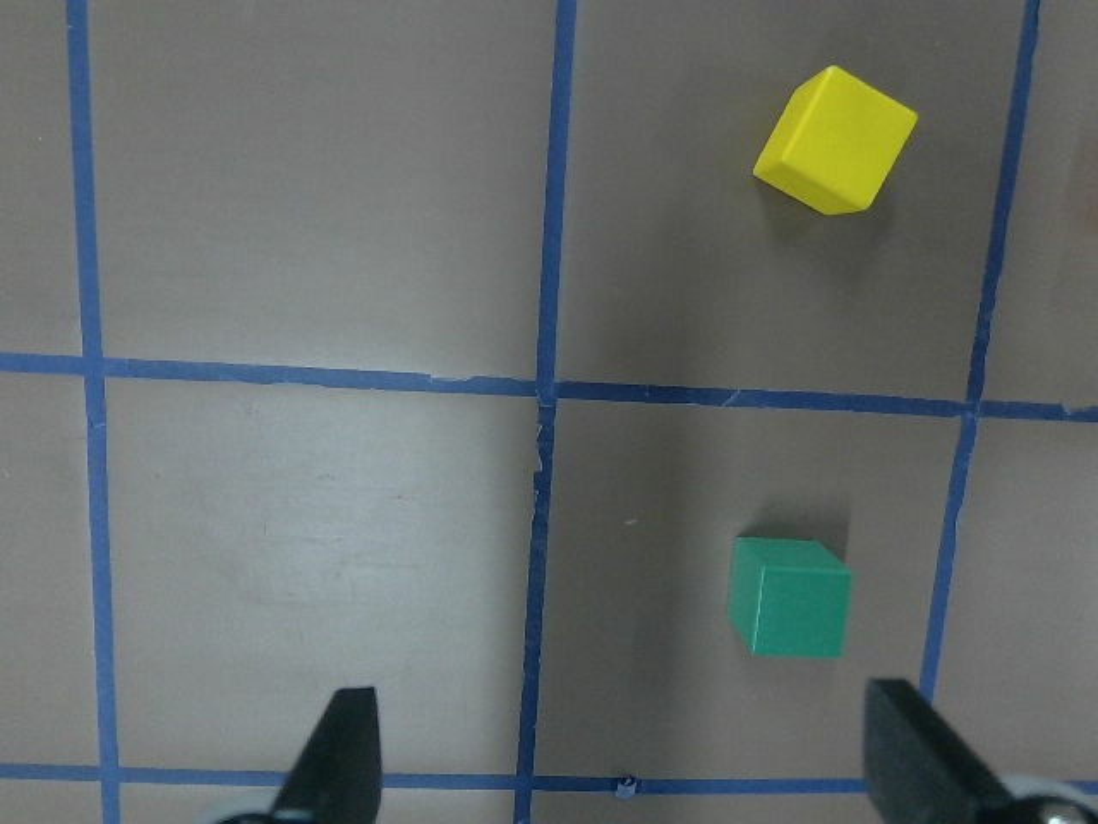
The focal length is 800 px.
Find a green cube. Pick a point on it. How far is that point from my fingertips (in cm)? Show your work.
Where the fingertips would meet: pixel (615, 700), depth ≈ 16.0 cm
Green cube: pixel (791, 587), depth ≈ 41.2 cm
Forward = object depth - fingertip depth = 41.2 - 16.0 = 25.2 cm
Right of the fingertips ≈ 11.1 cm
Down from the fingertips ≈ 3.2 cm
Total distance = sqrt(forward^2 + right^2 + down^2) = sqrt(25.2^2 + 11.1^2 + 3.2^2) = 27.7 cm
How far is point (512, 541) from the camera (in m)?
0.45
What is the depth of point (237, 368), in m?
0.42
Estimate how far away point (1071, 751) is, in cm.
49.5
